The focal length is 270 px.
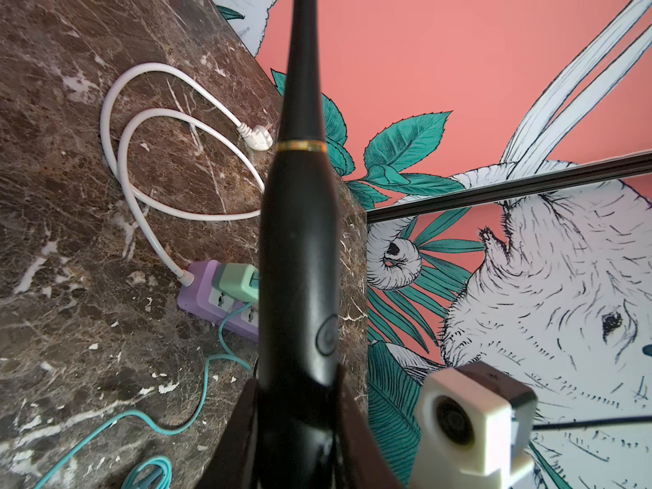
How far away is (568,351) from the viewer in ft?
2.080

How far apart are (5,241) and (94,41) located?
0.594 ft

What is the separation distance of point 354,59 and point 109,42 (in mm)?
383

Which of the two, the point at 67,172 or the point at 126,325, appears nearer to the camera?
the point at 67,172

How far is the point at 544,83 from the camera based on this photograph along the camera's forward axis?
1.774ft

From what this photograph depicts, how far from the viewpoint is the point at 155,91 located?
0.270 m

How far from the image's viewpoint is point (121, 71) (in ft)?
0.788

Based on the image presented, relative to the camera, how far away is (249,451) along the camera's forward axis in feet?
0.192

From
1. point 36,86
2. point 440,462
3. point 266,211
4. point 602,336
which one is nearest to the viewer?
point 266,211

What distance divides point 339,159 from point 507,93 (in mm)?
357

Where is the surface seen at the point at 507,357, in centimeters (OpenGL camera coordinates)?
(40.2, -23.7, -67.4)

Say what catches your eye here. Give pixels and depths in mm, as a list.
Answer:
- black toothbrush [299,237]: 67 mm
- marble table [17,211]: 166 mm
- purple power strip [204,292]: 262 mm
- green adapter [236,282]: 253 mm

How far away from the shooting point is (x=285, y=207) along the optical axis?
6.7 centimetres

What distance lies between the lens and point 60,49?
19.7 centimetres

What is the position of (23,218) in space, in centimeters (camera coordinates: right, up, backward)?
(-21.1, 1.7, -16.8)

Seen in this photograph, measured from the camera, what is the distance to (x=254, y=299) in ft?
0.887
